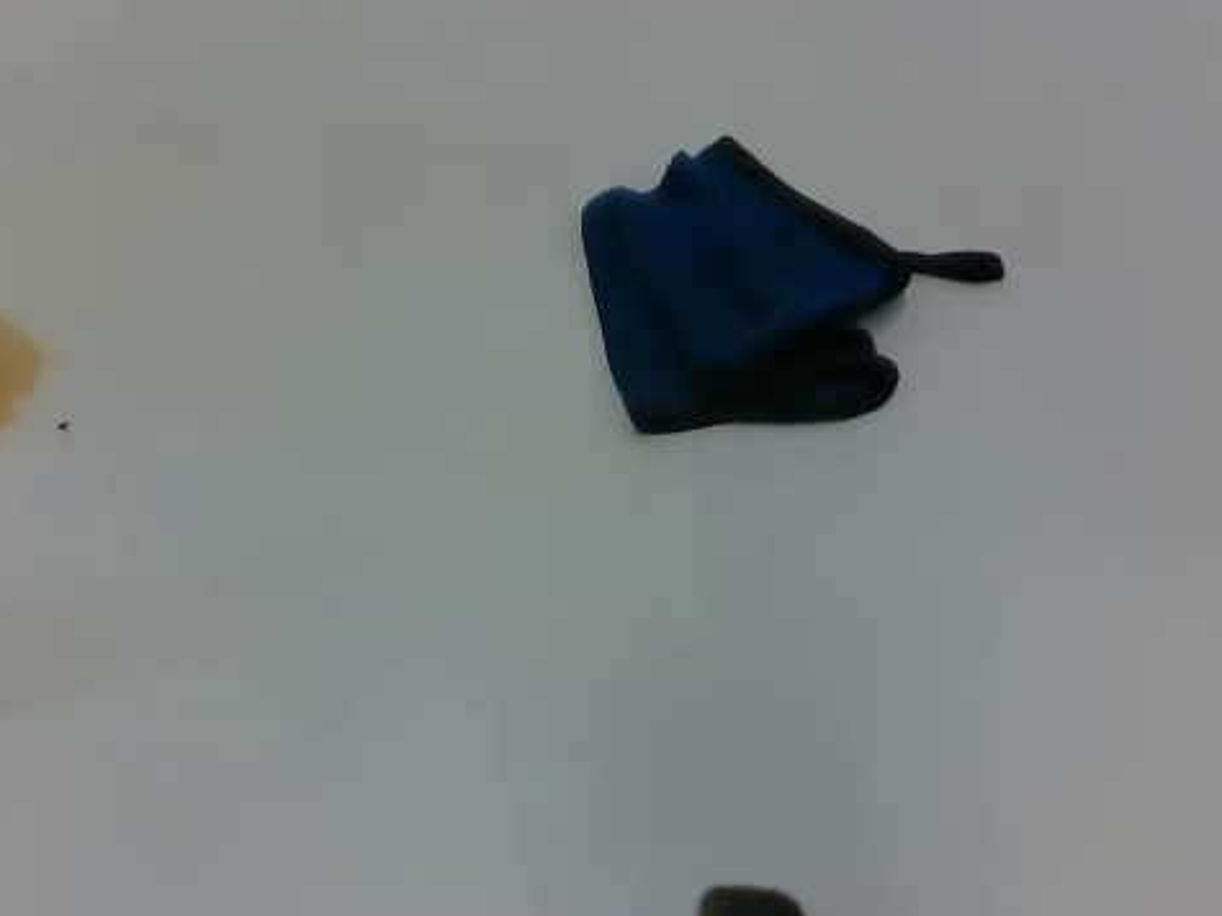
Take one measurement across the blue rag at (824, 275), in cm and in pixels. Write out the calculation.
Physical size: about 16.1 cm
Edge pixels: (593, 293), (1001, 263)
Size in the image = sqrt((1001 - 593)^2 + (293 - 263)^2) = 409 px
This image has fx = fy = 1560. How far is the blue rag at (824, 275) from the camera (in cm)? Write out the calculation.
Distance = focal length * physical size / size in the image = 1560 * 16.1 / 409 = 61.4 cm
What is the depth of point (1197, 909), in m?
0.477
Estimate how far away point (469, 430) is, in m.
0.589
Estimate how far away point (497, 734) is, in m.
0.519
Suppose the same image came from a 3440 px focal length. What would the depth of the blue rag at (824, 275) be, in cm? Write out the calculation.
Distance = focal length * physical size / size in the image = 3440 * 16.1 / 409 = 135.4 cm
